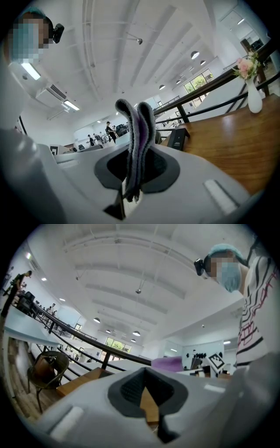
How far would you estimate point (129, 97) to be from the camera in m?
5.840

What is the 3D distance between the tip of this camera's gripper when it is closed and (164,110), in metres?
1.122

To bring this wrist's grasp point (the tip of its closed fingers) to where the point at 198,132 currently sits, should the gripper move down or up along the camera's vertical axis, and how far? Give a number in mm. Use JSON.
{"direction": "down", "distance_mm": 141}

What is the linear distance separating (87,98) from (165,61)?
250.65 inches

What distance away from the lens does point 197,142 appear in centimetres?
39.3

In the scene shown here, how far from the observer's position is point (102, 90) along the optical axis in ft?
14.061

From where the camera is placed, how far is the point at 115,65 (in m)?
3.108

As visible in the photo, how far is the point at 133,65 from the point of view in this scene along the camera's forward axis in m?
3.777

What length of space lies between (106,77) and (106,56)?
1.364m

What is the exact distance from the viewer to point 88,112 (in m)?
4.955

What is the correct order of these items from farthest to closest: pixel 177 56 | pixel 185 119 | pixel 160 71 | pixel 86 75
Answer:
pixel 160 71
pixel 177 56
pixel 86 75
pixel 185 119

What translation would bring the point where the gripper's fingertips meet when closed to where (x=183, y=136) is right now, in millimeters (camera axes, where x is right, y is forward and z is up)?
(387, 375, -160)

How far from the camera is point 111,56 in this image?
2451mm

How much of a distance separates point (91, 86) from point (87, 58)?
185.2 cm

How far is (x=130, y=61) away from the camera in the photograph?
335.7 cm

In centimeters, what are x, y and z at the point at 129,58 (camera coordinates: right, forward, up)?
(-52.1, 313.4, 291.4)

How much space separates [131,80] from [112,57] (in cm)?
259.3

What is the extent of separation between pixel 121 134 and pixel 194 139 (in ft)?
11.552

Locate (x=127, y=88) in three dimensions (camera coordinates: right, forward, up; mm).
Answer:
(-1002, 5781, 2071)

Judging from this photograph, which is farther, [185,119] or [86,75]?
[86,75]

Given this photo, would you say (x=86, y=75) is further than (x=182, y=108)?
Yes

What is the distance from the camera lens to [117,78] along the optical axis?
4.084 metres

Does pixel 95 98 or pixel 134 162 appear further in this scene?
pixel 95 98

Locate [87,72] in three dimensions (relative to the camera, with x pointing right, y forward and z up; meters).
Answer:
(-2.373, 2.366, 1.791)

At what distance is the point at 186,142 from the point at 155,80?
6.737 meters

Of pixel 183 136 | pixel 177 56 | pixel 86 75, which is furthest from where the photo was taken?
pixel 177 56

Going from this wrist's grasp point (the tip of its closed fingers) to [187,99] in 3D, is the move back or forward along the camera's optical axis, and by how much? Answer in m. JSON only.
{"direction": "forward", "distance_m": 0.614}
